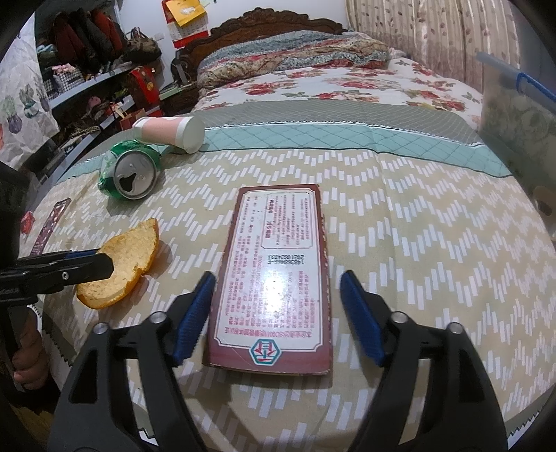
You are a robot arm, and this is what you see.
Question: What's the as-the-crow-flies distance from point (404,122) to point (367,363) in mm? Digits only.
Answer: 349

Question: Compute the norm of the vector from point (130,238) to the flat maroon cardboard box at (275,275). (in mm) Digits only. (Use 'can't see it' if it's out of view.)
Answer: 129

Question: What distance is point (195,156) from the camera at in mm? Digits only.
Answer: 262

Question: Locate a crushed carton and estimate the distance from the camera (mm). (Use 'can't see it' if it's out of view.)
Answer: can't see it

